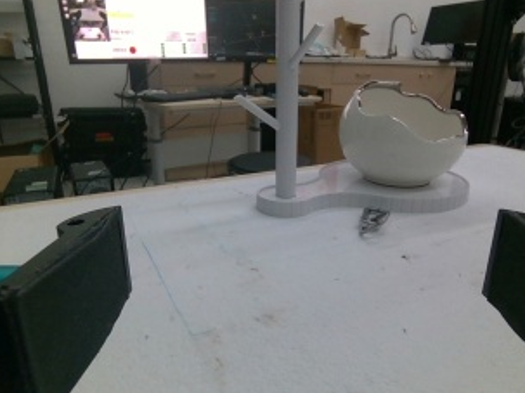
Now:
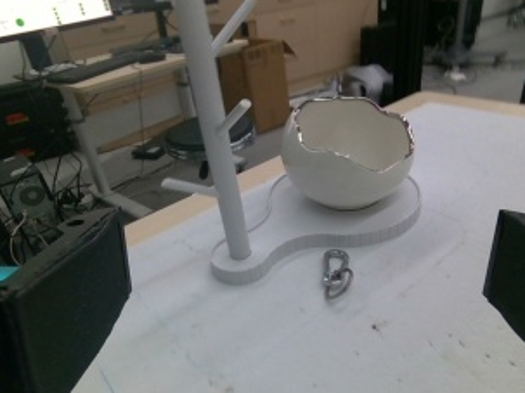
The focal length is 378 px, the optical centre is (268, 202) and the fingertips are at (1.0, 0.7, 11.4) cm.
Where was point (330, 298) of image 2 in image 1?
[364, 235]
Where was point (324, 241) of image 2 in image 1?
[367, 202]
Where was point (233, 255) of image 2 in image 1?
[278, 192]
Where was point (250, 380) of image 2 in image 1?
[276, 266]
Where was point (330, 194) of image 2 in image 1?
[379, 163]
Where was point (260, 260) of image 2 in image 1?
[304, 199]
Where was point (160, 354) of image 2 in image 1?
[197, 242]
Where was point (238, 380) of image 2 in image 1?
[264, 265]
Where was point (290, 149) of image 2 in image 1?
[348, 119]
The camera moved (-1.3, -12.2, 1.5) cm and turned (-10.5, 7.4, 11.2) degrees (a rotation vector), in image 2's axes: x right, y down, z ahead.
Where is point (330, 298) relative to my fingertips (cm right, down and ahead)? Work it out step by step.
In image 1: (364, 235)
Lens distortion: small
With the camera's turn undone = (364, 235) rotated by (10.5, -7.4, -11.2) degrees = (312, 152)
Shift in y = 152 - 298 = -146 px
Pixels from centre = 152 - 202 = -50 px
Depth = (focal length × move down - pixels from centre × move ahead) / shift = (378 × (-12.2) - (-50) × 1.5) / (-146) = (-4611.6 - (-75)) / (-146) = -4536.6 / (-146) = 31.1 cm
Right of the camera = (x - centre x) × depth / focal length = (330 - 268) × 31.1 / 378 = 5.1 cm
Down from the camera = (y - centre y) × depth / focal length = (298 - 202) × 31.1 / 378 = 7.9 cm
Offset = (right, down, depth) - fingertips = (5.1, 7.9, 31.1) - (1.0, 0.7, 11.4) = (4.1, 7.2, 19.7) cm
Between the fingers? no
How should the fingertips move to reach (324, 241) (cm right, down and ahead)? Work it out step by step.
In image 1: (367, 202)
Lens distortion: small
With the camera's turn undone = (367, 202) rotated by (10.5, -7.4, -11.2) degrees = (309, 119)
Shift in y = 119 - 241 = -122 px
Pixels from centre = 119 - 202 = -83 px
Depth = (focal length × move down - pixels from centre × move ahead) / shift = (378 × (-12.2) - (-83) × 1.5) / (-122) = (-4611.6 - (-124.5)) / (-122) = -4487.1 / (-122) = 36.8 cm
Right of the camera = (x - centre x) × depth / focal length = (324 - 268) × 36.8 / 378 = 5.5 cm
Down from the camera = (y - centre y) × depth / focal length = (241 - 202) × 36.8 / 378 = 3.8 cm
Offset = (right, down, depth) - fingertips = (5.5, 3.8, 36.8) - (1.0, 0.7, 11.4) = (4.5, 3.1, 25.4) cm
Between the fingers? no
